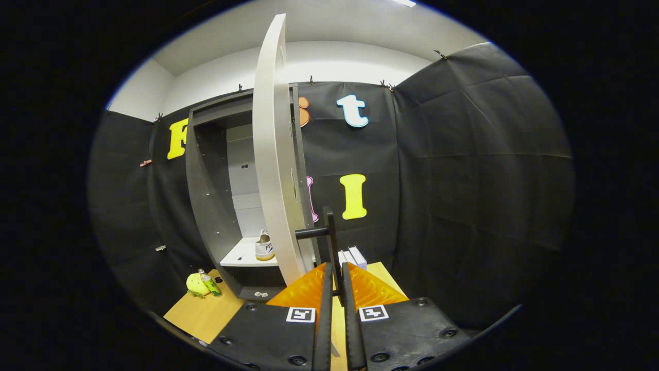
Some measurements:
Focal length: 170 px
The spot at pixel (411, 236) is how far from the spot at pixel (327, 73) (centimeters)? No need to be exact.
154 centimeters

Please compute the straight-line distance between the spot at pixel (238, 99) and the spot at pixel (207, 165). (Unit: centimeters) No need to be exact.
30 centimeters

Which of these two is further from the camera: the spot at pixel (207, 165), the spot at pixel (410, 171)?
the spot at pixel (410, 171)

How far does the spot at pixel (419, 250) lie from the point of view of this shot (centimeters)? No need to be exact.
103 centimeters

